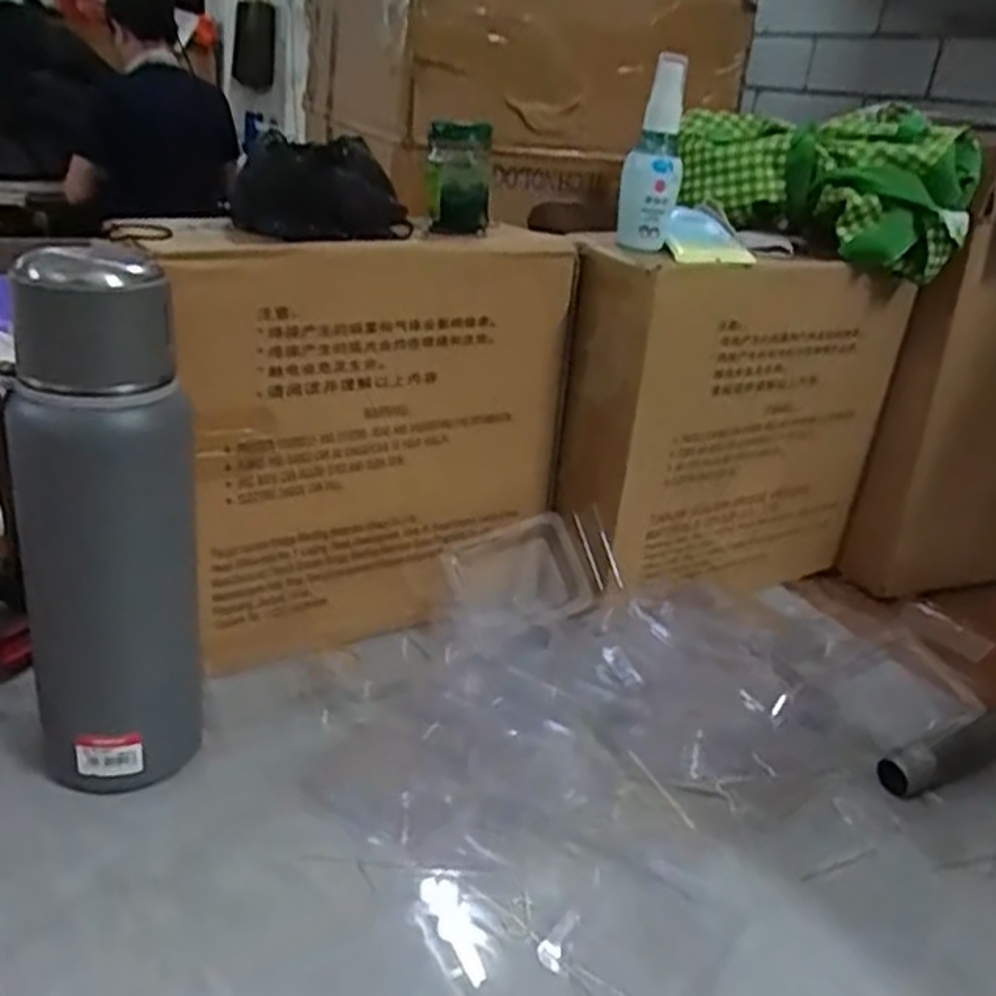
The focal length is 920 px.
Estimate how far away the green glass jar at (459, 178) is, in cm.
60.0
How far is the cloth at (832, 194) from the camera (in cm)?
68.8
